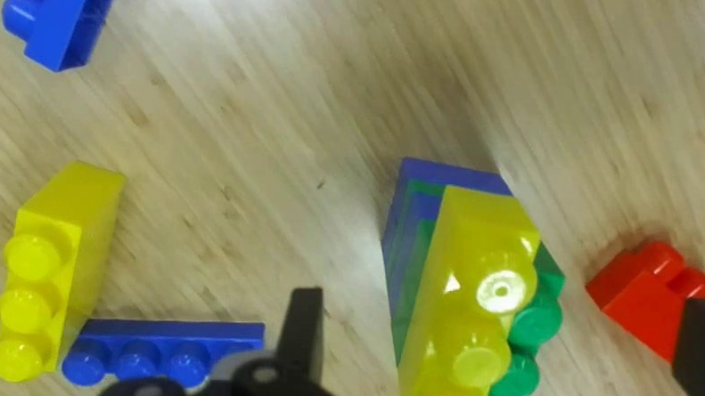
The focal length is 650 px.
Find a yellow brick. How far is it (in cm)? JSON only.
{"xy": [55, 250], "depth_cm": 31.5}
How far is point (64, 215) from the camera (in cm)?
33.0
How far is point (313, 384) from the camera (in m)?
0.11
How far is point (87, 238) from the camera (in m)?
0.34
